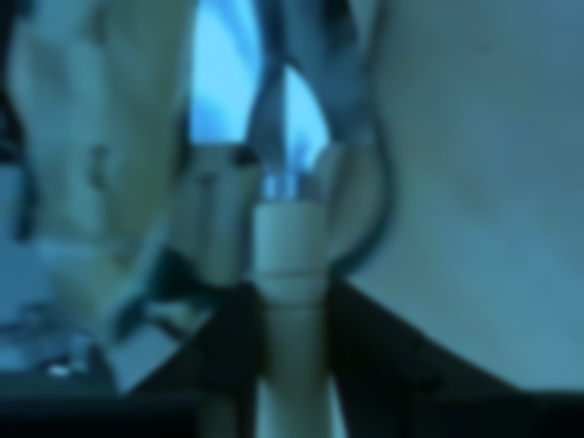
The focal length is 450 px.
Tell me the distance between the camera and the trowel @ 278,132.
Depth: 10.0cm.
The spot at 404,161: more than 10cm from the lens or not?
yes
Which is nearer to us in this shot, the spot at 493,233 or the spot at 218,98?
That would be the spot at 218,98.
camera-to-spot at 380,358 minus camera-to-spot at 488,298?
That's about -17.1cm.
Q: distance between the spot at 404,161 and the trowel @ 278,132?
The distance is about 16.8cm.
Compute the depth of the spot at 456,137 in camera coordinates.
About 23.5cm from the camera.
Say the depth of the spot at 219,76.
Its depth is about 10.2cm.
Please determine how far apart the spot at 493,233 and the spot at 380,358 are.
18.6cm
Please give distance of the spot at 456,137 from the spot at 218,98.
approx 16.7cm
